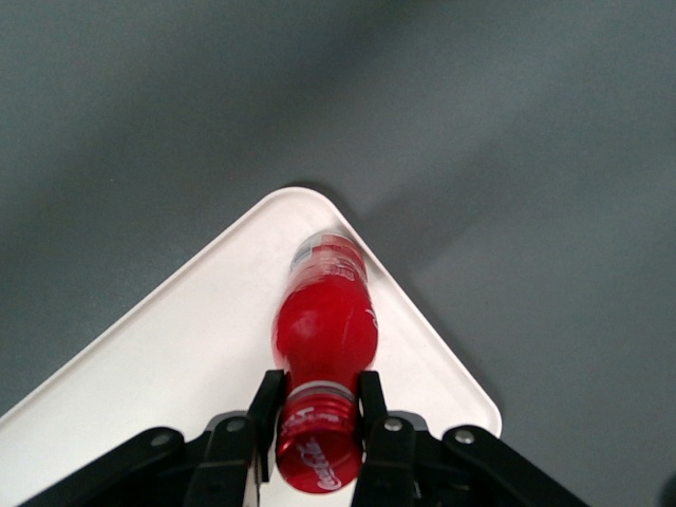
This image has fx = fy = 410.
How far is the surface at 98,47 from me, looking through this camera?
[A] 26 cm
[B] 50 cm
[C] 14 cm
A
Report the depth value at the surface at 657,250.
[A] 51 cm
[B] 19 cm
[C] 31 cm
C
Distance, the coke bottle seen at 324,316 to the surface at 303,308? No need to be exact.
1 cm.
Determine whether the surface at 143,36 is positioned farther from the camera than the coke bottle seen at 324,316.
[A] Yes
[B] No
A
